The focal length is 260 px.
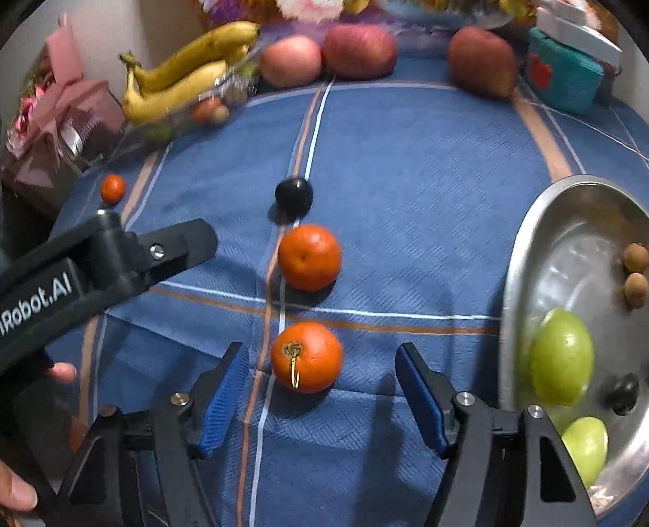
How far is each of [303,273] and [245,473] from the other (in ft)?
0.43

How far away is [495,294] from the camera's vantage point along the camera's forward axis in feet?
0.41

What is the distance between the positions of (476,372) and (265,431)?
0.12 m

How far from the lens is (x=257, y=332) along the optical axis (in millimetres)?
154

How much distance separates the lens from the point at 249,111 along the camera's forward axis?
0.25 m

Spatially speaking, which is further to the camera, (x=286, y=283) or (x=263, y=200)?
(x=263, y=200)

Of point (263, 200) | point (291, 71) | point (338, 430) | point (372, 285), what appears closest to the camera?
point (338, 430)

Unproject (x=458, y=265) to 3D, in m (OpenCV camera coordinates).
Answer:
(0.077, 0.000, 0.139)

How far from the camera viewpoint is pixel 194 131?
0.27 meters

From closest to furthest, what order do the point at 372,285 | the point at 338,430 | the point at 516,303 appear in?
the point at 516,303 → the point at 338,430 → the point at 372,285

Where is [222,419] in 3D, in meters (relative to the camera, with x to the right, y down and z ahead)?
(-0.035, 0.053, 0.074)

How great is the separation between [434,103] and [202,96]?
0.735 feet

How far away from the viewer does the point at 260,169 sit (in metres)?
0.21

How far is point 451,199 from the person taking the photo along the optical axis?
0.15m

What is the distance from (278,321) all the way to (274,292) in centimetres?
1.8

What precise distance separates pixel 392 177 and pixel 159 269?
0.15 meters

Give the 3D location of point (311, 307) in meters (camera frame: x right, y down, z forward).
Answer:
(-0.008, 0.026, 0.152)

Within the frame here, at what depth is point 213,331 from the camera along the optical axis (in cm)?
16.1

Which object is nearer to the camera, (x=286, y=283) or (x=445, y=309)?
(x=445, y=309)

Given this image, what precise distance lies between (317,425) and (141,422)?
95mm

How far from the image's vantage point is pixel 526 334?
0.365 feet

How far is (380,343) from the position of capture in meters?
0.14

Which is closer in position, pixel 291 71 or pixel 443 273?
pixel 443 273
